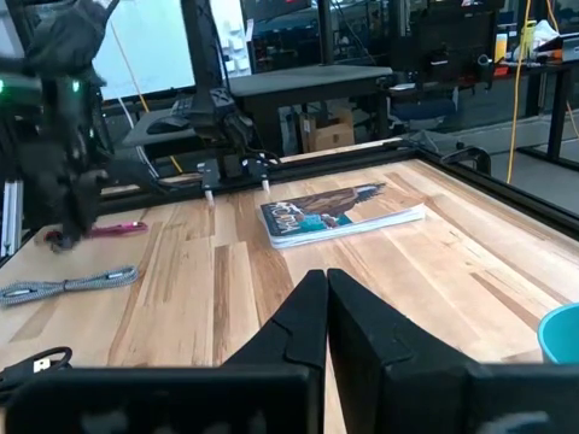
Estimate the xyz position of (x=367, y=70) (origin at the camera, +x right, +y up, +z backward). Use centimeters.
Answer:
(23.0, 43.4, -115.7)

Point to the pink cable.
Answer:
(117, 229)

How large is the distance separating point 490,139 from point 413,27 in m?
1.71

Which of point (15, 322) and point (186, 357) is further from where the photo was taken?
point (15, 322)

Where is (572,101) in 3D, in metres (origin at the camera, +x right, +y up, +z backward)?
(2.987, 1.217, -4.081)

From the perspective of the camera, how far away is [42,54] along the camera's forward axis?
0.46 m

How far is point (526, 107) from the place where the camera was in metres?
3.86

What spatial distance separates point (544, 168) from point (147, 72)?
2.96 m

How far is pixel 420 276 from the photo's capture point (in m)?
0.41

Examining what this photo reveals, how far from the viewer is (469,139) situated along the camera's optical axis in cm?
348.0

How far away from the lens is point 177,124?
1.05m

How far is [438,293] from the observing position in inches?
14.99

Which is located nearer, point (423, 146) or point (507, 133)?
point (423, 146)

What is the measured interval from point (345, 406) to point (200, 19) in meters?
0.66

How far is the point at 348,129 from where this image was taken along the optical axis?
3.02m

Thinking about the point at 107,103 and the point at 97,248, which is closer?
the point at 97,248

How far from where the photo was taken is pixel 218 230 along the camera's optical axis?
580 millimetres

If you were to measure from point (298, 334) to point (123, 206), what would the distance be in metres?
0.72
